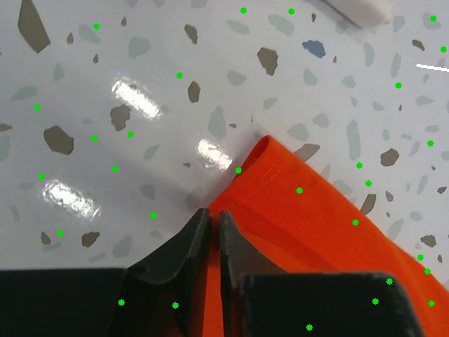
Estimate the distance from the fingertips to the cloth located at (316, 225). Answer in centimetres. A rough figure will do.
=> 10
